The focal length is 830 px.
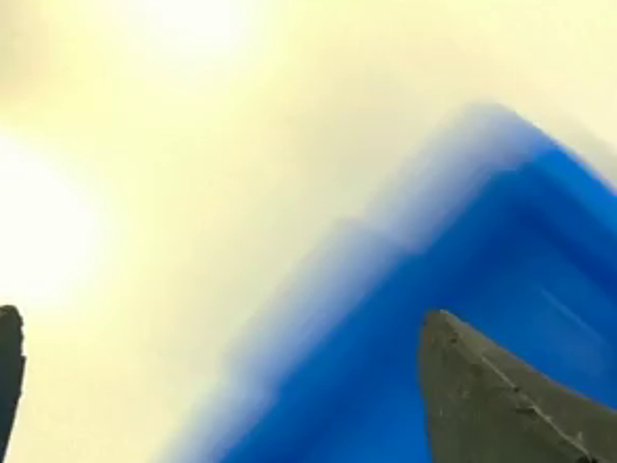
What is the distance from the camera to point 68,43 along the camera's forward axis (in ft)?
1.224

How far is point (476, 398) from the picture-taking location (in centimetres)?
11.3

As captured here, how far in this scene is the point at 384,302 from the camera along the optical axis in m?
0.292

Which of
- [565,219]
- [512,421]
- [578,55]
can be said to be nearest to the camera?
[512,421]

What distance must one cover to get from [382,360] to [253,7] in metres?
0.168

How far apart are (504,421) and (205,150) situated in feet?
0.941

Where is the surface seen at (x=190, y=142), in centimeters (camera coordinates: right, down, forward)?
(-5.4, -4.1, 37.3)

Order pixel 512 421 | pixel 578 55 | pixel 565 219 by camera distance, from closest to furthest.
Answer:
pixel 512 421 < pixel 565 219 < pixel 578 55

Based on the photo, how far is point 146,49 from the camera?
1.221ft

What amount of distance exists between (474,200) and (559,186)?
0.030 meters

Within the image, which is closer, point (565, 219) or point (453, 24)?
point (565, 219)

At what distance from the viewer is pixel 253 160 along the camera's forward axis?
1.221 ft

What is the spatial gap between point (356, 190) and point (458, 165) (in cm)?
4.6

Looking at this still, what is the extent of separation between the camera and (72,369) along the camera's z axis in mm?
377

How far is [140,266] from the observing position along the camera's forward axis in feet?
1.230

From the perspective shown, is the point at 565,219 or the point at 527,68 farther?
the point at 527,68

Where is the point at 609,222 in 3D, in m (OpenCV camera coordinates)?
(0.101, -0.003, 0.286)

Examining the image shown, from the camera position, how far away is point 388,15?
36.9 cm

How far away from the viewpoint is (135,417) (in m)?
0.377

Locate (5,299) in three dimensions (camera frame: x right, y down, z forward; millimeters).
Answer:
(-142, 32, 376)

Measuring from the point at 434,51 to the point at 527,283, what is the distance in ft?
0.359

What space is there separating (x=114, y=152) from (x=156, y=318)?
0.258 ft
